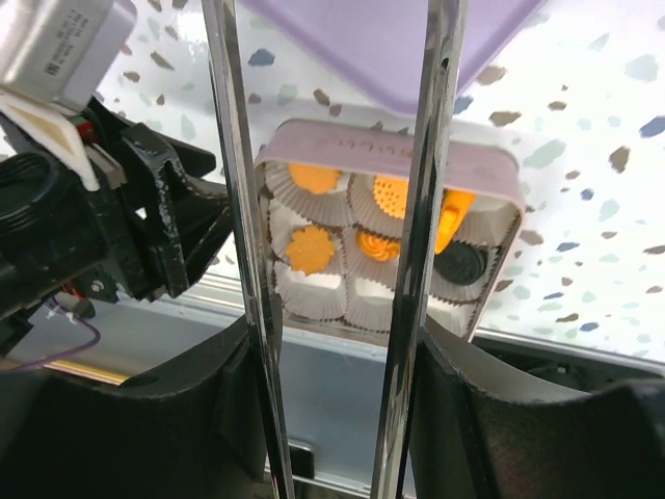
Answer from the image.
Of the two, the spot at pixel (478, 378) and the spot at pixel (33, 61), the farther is the spot at pixel (33, 61).
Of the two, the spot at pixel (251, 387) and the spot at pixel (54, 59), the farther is the spot at pixel (54, 59).
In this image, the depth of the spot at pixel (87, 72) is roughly 137 millimetres.
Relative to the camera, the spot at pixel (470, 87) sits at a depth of 259 millimetres.
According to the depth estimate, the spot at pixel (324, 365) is 513 millimetres from the camera.
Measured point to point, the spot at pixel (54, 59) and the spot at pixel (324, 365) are 441 millimetres apart.
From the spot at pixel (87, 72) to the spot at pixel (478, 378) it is 153 millimetres.
